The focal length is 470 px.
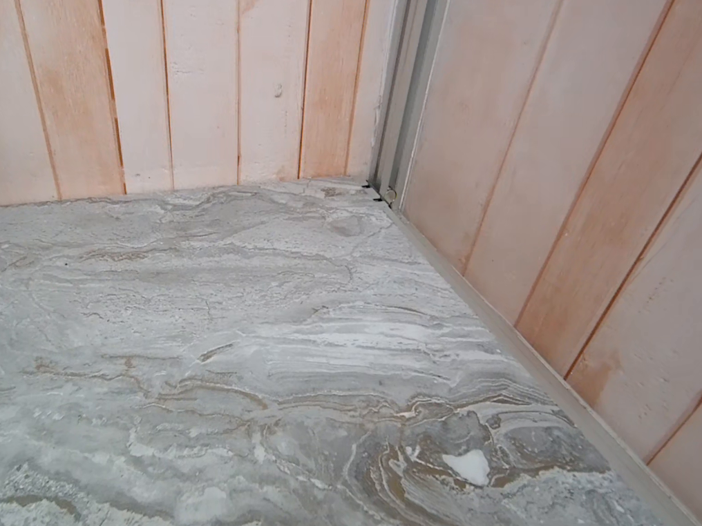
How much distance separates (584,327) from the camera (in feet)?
1.191

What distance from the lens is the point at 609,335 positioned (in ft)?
1.138

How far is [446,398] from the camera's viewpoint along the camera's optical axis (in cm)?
27.2

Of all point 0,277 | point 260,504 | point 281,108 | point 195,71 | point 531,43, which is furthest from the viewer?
point 281,108

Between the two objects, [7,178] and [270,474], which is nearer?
[270,474]

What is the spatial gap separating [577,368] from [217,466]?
0.889 feet

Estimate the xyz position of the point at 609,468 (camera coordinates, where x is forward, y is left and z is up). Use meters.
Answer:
(0.256, -0.121, -0.096)

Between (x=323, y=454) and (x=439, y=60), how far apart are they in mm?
369

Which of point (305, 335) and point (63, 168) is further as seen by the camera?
point (63, 168)

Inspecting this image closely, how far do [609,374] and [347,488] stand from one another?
0.214 meters

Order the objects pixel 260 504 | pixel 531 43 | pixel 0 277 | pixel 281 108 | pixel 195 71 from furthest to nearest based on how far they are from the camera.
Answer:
1. pixel 281 108
2. pixel 195 71
3. pixel 531 43
4. pixel 0 277
5. pixel 260 504

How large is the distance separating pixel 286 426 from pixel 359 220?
0.223m

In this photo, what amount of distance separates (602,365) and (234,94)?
0.366 m

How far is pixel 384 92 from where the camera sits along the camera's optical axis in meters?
0.505

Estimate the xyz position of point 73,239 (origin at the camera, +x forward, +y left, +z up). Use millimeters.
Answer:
(337, 224, 19)

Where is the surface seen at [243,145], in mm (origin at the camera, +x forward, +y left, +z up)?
(475, 115, 113)

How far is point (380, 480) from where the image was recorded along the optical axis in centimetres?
22.2

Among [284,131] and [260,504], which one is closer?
[260,504]

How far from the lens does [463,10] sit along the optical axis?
43.8 cm

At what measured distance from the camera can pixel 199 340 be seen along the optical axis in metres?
0.273

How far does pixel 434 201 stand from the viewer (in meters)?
0.498

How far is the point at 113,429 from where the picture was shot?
212mm

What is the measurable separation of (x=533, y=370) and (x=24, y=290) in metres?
0.336
